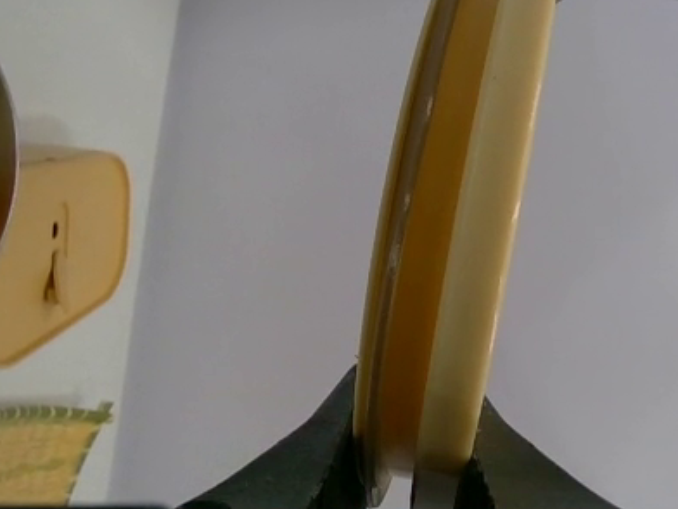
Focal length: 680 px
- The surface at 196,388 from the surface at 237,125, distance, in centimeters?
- Around 26.6 cm.
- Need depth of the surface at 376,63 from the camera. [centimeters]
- Around 68.5 cm.
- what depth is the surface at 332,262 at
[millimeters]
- Around 687 mm.
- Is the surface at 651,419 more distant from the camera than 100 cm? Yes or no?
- No.
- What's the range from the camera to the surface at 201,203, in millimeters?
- Around 697 mm.
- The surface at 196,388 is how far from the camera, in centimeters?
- Around 69.7 cm.
